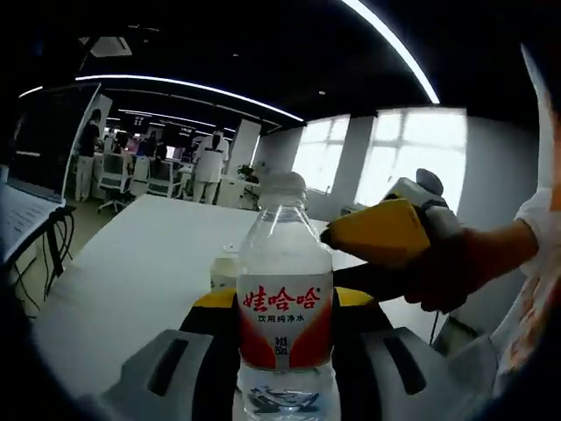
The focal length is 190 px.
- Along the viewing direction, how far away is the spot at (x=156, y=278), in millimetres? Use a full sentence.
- The range from the camera to the spot at (x=156, y=278) is 314 millimetres.
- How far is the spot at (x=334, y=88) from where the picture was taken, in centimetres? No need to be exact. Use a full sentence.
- Measured from the camera, the spot at (x=334, y=88) is 287 centimetres away.
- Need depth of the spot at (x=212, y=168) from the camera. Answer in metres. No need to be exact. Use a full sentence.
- Seen from the camera, the spot at (x=212, y=168) lies at a depth of 2.61 metres.
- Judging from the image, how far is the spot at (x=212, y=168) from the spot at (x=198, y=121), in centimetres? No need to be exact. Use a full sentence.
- The estimated distance from the spot at (x=198, y=121) to the spot at (x=212, y=168) is 373 centimetres.
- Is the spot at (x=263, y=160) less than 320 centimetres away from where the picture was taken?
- Nope.
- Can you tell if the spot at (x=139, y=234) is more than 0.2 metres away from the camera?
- Yep.
